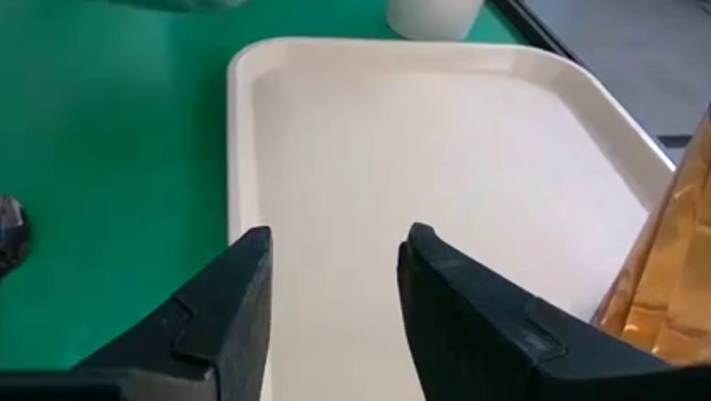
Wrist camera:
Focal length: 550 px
(1) Between the spot at pixel (676, 131) and the spot at pixel (526, 121), what's the distance, in inches? Number only.
Solution: 94.4
(2) Compare the spot at pixel (347, 218) with the spot at pixel (526, 121): which one is closer to the camera?
Solution: spot at pixel (347, 218)
(3) What is the depth value of the spot at pixel (396, 77), in inches? Number only.
Solution: 21.2
